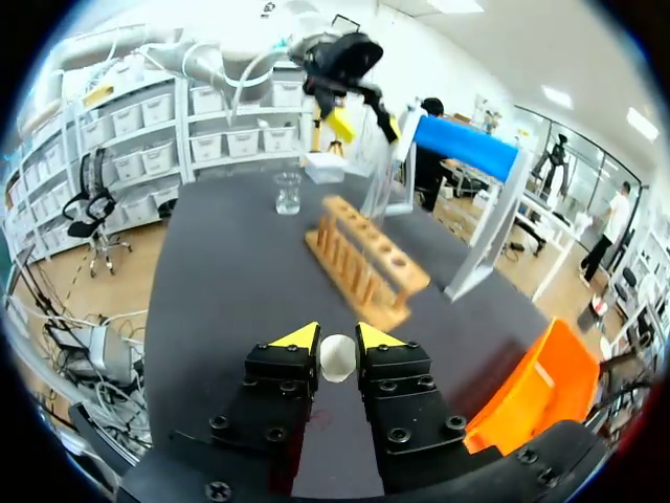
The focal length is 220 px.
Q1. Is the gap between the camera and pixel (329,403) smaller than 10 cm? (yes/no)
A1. no

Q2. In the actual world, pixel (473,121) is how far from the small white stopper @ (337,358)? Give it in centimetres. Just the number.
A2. 468.4

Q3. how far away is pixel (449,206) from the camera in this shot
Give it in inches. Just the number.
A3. 93.1

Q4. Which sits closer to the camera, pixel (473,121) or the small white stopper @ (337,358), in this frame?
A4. small white stopper @ (337,358)

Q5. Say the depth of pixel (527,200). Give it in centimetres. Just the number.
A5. 120.0

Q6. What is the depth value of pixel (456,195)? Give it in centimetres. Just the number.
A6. 294.7

